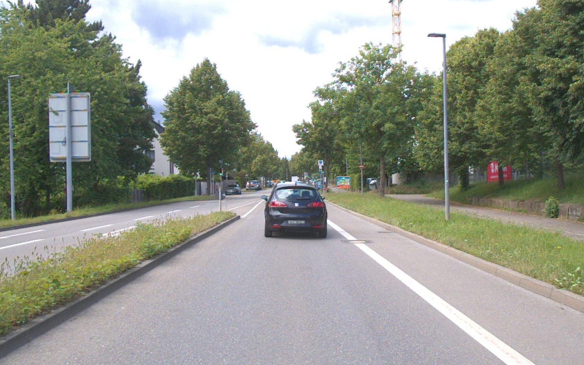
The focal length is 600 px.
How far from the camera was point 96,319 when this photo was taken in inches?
266

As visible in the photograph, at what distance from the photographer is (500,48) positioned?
30.8 m

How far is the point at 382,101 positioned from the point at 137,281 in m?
33.7

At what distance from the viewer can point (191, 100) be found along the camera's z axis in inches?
2258

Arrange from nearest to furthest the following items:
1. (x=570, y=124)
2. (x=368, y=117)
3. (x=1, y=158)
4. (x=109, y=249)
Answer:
(x=109, y=249), (x=570, y=124), (x=1, y=158), (x=368, y=117)

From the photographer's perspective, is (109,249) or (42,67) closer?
(109,249)

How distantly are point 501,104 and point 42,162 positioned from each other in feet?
86.6

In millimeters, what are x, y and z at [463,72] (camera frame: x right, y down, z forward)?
(10920, -6652, 38054)

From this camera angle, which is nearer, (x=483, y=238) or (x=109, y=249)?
(x=109, y=249)

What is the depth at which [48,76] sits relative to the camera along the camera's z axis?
3569 centimetres

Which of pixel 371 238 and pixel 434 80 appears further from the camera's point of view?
pixel 434 80

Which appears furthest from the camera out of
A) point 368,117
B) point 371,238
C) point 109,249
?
point 368,117

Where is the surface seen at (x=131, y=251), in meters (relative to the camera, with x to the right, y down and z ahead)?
(-2.77, 1.13, 10.40)

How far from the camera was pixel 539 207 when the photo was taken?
2986 cm

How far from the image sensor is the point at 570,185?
30.1 metres

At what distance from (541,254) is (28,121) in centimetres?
3042

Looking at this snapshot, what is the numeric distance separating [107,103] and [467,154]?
2280cm

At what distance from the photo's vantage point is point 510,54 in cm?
2882

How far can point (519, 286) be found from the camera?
901 cm

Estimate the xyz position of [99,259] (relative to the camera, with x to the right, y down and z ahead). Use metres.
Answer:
(-2.86, 1.10, 9.01)

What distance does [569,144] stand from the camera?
2239 centimetres

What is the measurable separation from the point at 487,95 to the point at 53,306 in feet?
92.1

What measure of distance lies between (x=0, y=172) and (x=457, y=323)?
32.3 m
